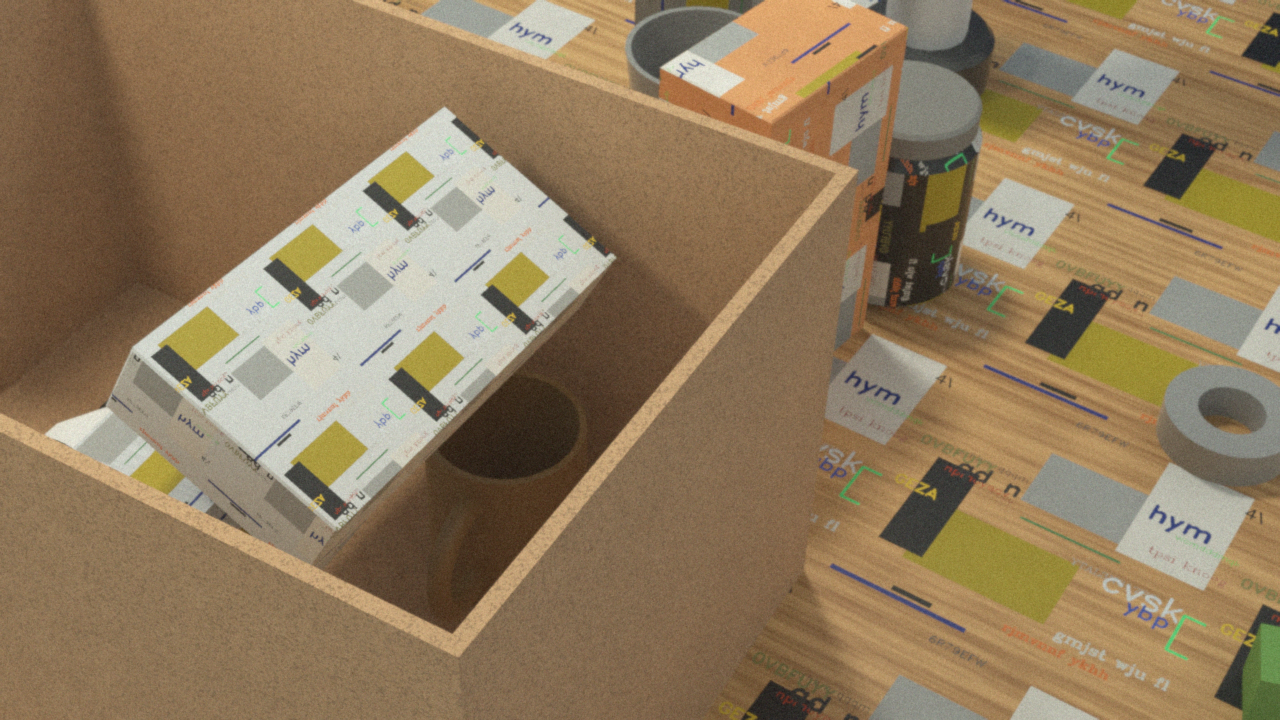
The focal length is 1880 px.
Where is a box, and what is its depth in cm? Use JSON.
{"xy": [359, 338], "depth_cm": 64.9}
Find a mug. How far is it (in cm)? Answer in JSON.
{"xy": [499, 508], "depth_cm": 76.1}
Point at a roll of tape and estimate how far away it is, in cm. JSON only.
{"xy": [1212, 443], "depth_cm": 87.2}
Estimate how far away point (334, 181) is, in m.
0.830
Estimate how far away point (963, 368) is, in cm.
93.3
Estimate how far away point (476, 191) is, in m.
0.712
